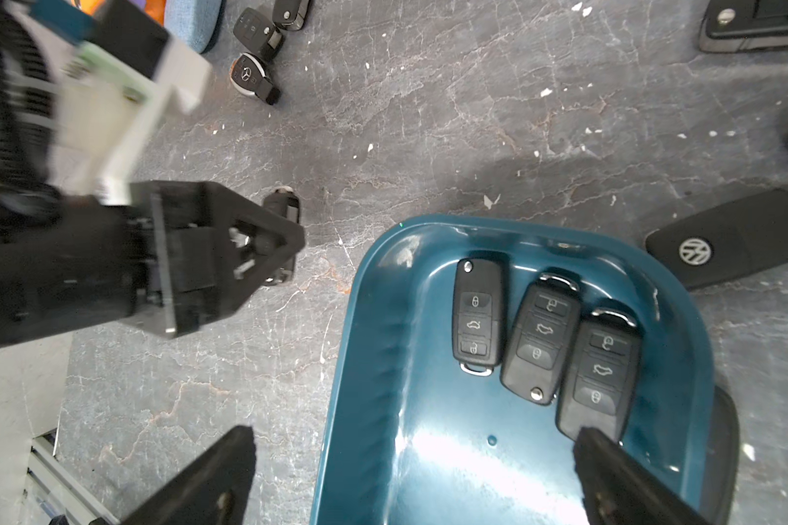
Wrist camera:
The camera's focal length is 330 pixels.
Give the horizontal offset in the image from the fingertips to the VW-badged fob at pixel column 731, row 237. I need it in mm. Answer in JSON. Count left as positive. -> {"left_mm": -150}
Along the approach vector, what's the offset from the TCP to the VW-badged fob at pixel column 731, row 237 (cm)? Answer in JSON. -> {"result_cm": 8.5}
